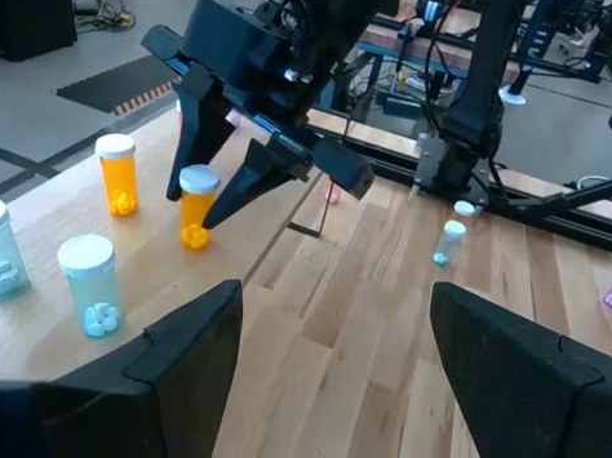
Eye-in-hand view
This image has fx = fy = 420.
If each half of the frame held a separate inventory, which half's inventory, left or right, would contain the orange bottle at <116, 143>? Left.
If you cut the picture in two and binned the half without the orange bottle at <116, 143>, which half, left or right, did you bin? Right.
